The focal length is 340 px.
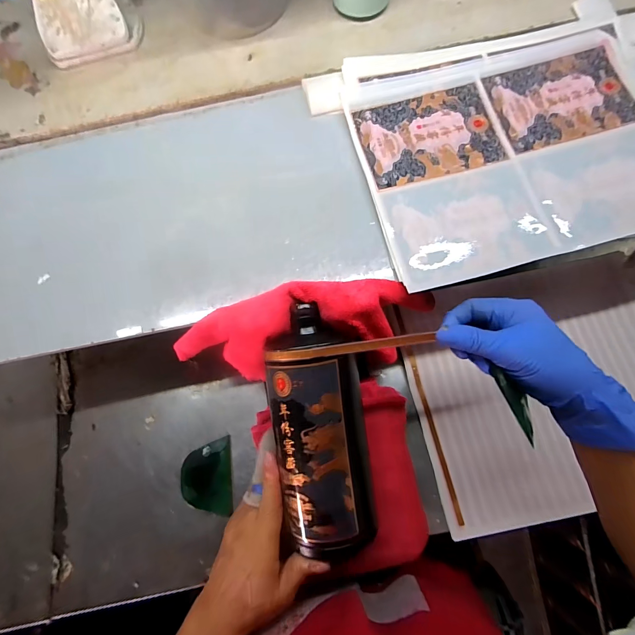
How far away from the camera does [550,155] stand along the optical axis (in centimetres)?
33.2

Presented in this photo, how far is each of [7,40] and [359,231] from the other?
18.79 inches

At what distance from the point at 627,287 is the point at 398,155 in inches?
13.24

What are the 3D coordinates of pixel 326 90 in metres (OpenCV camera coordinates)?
(0.010, -0.238, 0.354)

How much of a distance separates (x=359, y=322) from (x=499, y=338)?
0.11m

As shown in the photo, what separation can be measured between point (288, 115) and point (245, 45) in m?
0.10

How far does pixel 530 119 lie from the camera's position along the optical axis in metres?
0.35

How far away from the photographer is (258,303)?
28.1 cm

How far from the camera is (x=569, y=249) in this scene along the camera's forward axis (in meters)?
0.30

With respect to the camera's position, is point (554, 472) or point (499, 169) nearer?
point (499, 169)

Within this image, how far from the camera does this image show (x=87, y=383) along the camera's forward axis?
0.42 meters

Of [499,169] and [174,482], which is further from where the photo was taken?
[174,482]

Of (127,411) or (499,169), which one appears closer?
(499,169)

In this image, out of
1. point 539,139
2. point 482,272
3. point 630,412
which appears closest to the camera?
point 630,412

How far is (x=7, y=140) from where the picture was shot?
36.4 cm

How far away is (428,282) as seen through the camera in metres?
0.31

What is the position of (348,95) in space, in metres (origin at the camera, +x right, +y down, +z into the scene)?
(0.032, -0.230, 0.349)

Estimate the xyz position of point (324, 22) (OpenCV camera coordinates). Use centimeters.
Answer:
(0.7, -33.7, 38.6)

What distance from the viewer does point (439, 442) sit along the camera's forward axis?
37.7 centimetres

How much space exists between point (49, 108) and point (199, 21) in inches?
7.61

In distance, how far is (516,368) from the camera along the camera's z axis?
250mm

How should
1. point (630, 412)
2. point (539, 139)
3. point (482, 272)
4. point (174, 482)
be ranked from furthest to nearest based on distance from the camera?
1. point (174, 482)
2. point (539, 139)
3. point (482, 272)
4. point (630, 412)

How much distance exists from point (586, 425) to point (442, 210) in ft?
0.70
